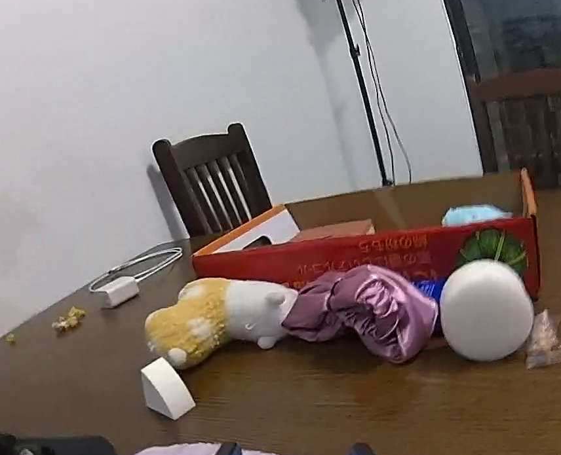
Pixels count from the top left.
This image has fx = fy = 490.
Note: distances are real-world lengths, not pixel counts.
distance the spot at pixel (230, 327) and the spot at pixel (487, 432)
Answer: 24.3 centimetres.
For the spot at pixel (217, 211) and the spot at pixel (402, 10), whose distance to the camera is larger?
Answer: The spot at pixel (402, 10).
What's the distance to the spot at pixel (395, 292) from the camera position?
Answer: 32.6 centimetres.
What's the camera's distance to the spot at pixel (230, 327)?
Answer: 40.9 centimetres.
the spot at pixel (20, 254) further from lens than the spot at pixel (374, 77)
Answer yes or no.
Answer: No.
